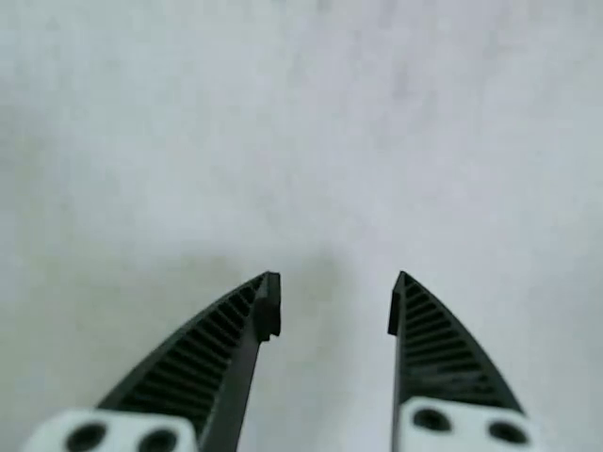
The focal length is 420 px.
Hey, which is nearer the camera, the surface at <317, 375> or the surface at <220, 331>?
Answer:
surface at <220, 331>
What's the length of the vector from the surface at <220, 331> to the surface at <193, 260>, in inches? Digits only.
Answer:
2.0
The surface at <418, 329> and the surface at <180, 113>: which is further from the camera?
Answer:
surface at <180, 113>
Let me know the depth of the surface at <220, 289>. [inches] Digits only.
Answer:
5.8
Compute the depth of the surface at <193, 260> in camera coordinates. [inches] Digits only.
Answer:
5.9
Depth reading at the surface at <293, 198>, in inches? Digits only.
Answer:
6.1
